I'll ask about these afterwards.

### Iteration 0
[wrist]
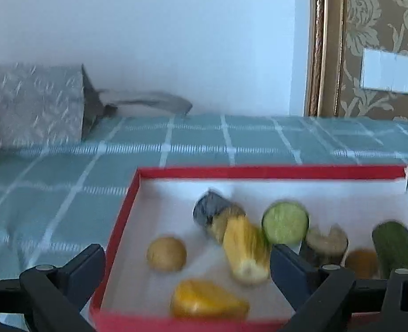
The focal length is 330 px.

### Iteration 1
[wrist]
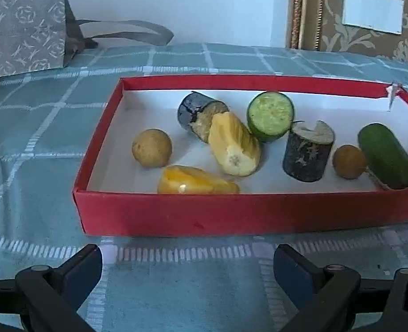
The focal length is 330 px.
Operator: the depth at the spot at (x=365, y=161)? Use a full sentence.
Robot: The camera sees the spot at (x=365, y=161) at a depth of 23.2 cm.
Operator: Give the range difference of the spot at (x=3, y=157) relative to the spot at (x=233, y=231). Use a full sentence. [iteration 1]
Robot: The difference in camera distance, the spot at (x=3, y=157) minus the spot at (x=233, y=231), is 6.4 cm.
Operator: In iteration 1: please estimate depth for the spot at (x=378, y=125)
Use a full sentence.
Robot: The spot at (x=378, y=125) has a depth from the camera of 25.3 cm.
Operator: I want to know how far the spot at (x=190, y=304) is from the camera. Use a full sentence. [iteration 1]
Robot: The camera sees the spot at (x=190, y=304) at a depth of 15.3 cm.
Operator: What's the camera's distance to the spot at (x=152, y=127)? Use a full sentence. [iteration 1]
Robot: From where the picture was taken, the spot at (x=152, y=127) is about 29.7 cm away.
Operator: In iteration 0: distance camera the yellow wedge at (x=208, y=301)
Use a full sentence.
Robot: The image puts the yellow wedge at (x=208, y=301) at a depth of 18.2 cm.
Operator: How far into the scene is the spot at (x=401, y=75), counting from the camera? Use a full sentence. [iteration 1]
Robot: The spot at (x=401, y=75) lies at roughly 52.9 cm from the camera.
